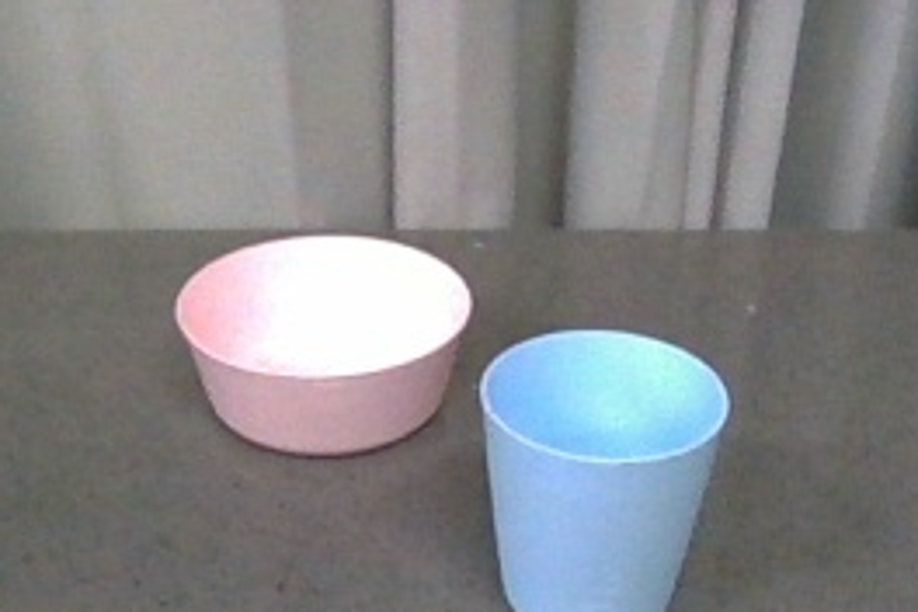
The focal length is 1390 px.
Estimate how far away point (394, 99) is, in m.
0.709
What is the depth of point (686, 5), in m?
0.657
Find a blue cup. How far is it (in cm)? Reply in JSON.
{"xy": [603, 422], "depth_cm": 47.8}
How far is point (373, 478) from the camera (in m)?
0.549
